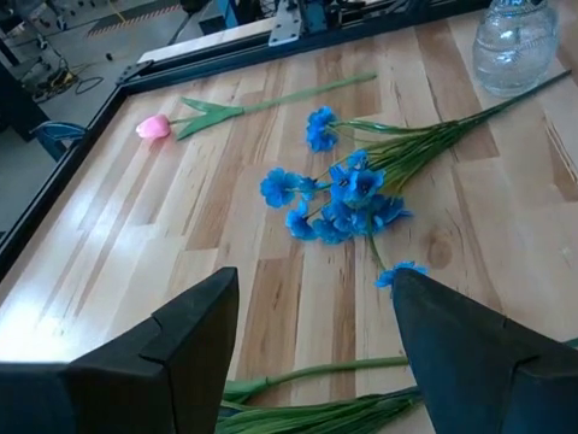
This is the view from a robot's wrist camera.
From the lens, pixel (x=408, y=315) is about 95 mm away.
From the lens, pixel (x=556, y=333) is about 242 mm away.
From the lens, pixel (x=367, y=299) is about 296 mm away.
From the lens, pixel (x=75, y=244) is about 453 mm away.
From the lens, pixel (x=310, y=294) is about 314 mm away.
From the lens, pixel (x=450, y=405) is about 78 mm away.
